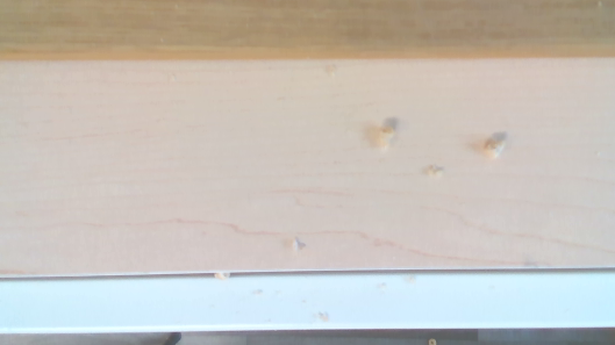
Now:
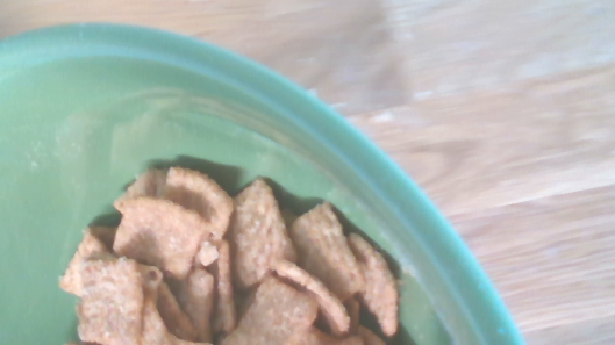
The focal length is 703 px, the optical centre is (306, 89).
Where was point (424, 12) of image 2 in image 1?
out of view
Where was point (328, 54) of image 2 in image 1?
out of view
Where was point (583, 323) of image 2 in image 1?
out of view
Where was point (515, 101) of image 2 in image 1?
out of view
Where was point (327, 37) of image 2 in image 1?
out of view
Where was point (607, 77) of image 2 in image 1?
out of view
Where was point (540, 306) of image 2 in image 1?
out of view
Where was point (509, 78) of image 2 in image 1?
out of view
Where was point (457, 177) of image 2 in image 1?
out of view
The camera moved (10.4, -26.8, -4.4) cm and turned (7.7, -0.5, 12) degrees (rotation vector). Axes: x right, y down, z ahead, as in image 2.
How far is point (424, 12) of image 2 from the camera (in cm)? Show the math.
Match in image 1: out of view, so can't triangulate
Depth by eye ≈ 29.0 cm
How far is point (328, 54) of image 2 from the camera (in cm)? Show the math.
Match in image 1: out of view, so can't triangulate
Depth by eye ≈ 29.2 cm
